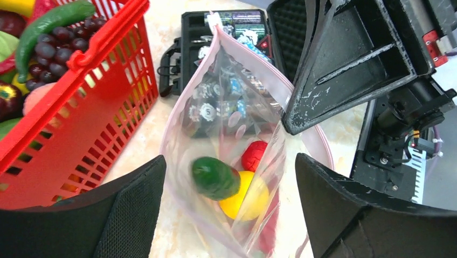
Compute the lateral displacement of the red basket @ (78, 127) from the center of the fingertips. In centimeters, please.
20 cm left
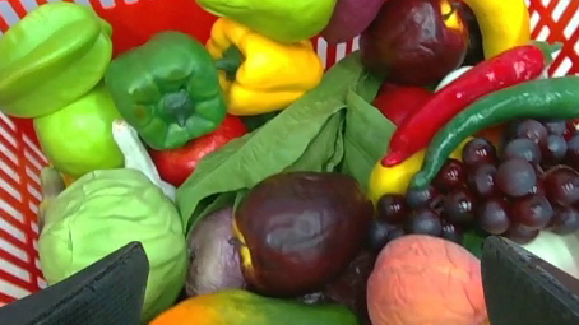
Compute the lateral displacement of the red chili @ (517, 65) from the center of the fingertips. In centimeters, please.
13 cm right
